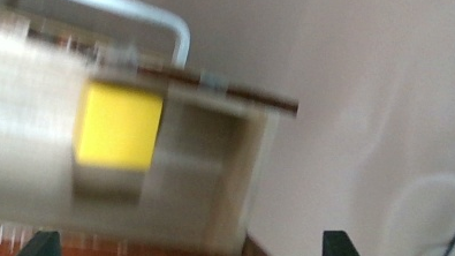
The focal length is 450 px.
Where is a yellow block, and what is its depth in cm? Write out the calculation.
Location: (116, 122)
Edges: (76, 120), (156, 135)
Apparent size = sqrt((156 - 76)^2 + (135 - 120)^2) = 81 px
Actual size ≈ 5.3 cm
Distance = focal length * actual size / apparent size = 450 * 5.3 / 81 = 29.4 cm
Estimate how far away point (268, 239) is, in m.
0.55
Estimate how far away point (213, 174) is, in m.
0.35
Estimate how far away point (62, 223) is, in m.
0.32
